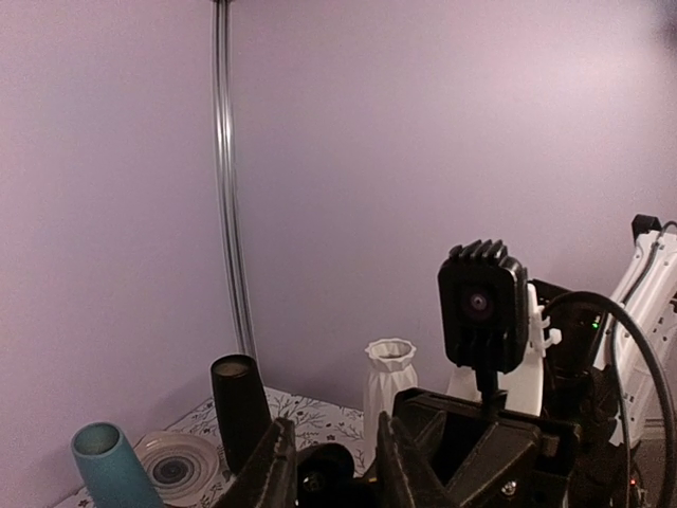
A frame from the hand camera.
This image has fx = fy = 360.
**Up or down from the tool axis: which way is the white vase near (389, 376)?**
down

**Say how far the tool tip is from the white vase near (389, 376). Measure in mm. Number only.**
403

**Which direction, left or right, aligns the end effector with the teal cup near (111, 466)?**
left

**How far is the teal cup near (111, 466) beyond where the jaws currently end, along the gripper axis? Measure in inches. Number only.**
4.1

